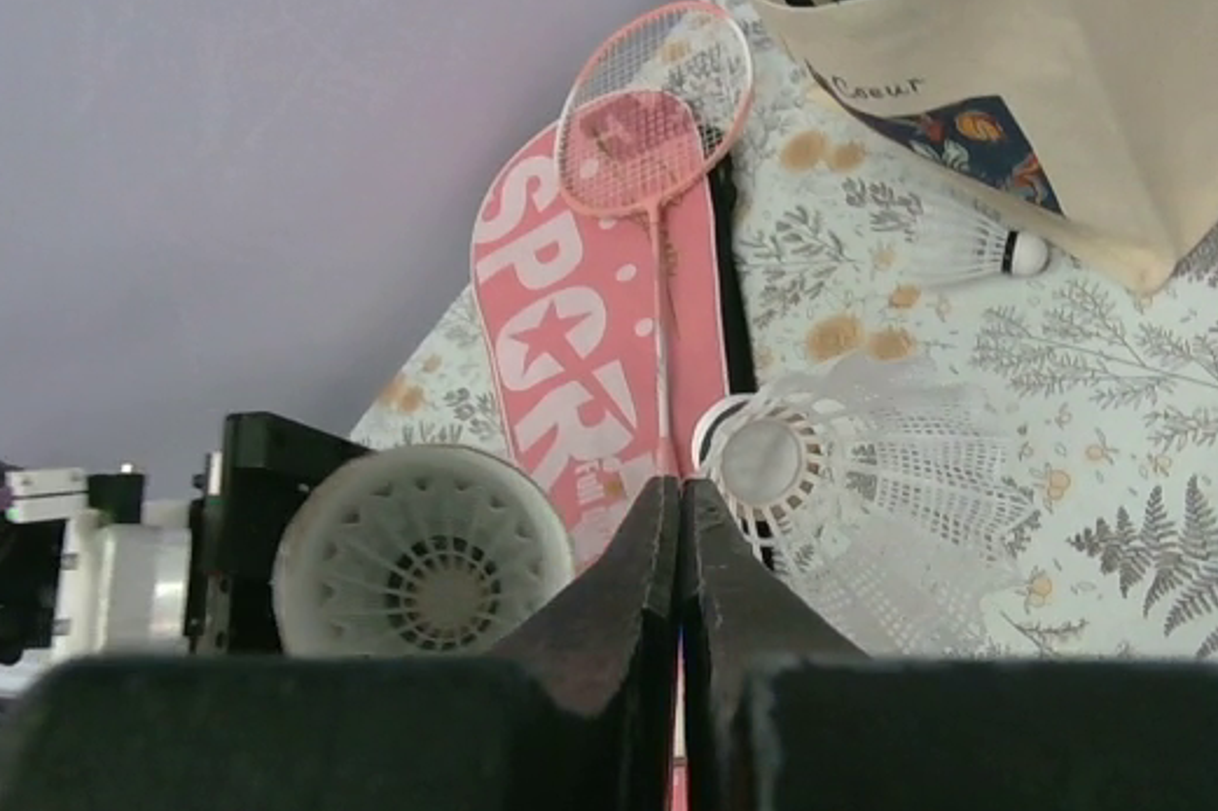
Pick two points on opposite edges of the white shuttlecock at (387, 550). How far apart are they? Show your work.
Actual size ≈ 7.1 cm
Opposite edges: (279, 550), (571, 550)
Size in pixels = 571 − 279 = 292 px
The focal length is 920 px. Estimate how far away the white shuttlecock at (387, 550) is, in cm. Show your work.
Distance from the camera = focal length × actual size / size in pixels = 920 × 7.1 / 292 = 22.4 cm
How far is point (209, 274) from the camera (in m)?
0.760
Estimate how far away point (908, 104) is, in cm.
47.8
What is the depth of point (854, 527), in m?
0.548
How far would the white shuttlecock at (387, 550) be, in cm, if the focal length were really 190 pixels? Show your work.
Distance from the camera = focal length × actual size / size in pixels = 190 × 7.1 / 292 = 4.6 cm
